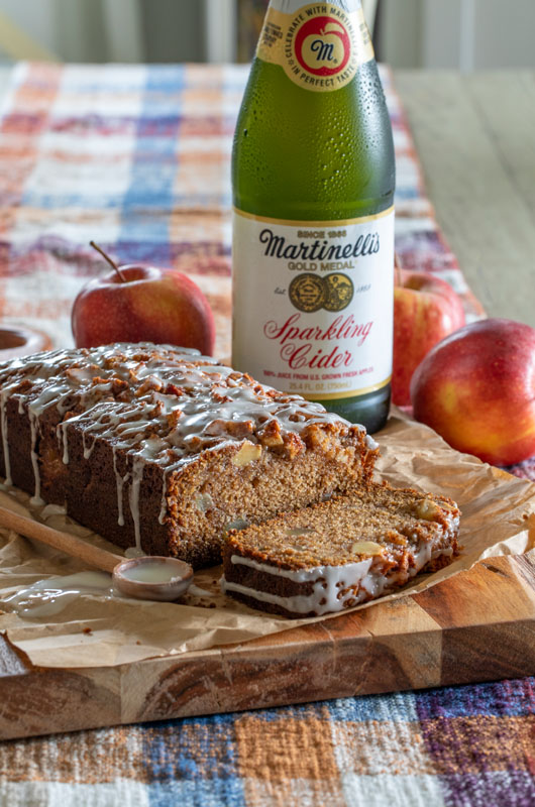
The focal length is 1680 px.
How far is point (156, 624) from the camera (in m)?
0.719
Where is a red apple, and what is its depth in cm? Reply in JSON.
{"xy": [143, 310], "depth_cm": 96.1}
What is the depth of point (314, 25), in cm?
86.1
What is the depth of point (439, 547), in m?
0.758
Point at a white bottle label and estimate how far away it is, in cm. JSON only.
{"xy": [313, 303], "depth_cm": 86.8}
